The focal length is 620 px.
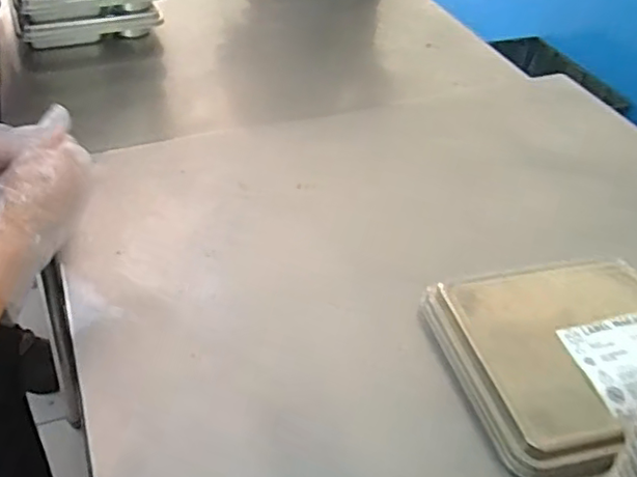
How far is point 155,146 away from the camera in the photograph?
959 millimetres

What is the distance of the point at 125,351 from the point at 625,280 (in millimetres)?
626

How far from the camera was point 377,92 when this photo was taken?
2019 mm

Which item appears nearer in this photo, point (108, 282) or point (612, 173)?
point (108, 282)

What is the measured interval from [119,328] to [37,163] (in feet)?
0.698

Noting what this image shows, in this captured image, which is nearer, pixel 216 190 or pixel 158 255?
pixel 158 255

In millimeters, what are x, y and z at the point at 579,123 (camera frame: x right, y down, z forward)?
(463, -214, 1160)

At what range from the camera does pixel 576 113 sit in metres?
1.162

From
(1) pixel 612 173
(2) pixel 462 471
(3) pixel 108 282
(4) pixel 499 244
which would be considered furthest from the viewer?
(1) pixel 612 173

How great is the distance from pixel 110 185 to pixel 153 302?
20.9 centimetres

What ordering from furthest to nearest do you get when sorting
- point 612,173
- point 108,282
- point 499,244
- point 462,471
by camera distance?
point 612,173 > point 499,244 > point 108,282 > point 462,471

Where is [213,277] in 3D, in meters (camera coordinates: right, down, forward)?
(-0.141, 0.048, 0.815)

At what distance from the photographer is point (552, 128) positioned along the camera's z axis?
1.183 m

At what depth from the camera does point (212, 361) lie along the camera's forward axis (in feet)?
2.360

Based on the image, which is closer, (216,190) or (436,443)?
(436,443)

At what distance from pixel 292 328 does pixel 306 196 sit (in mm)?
227

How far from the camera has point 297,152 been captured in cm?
99.2

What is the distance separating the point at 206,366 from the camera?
0.713 metres

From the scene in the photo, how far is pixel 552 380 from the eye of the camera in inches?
29.46

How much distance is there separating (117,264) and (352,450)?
35.0 centimetres

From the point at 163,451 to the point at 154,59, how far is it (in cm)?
88.3

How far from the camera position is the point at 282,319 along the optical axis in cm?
79.4

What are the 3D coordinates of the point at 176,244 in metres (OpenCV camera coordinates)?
(-0.194, 0.006, 0.833)
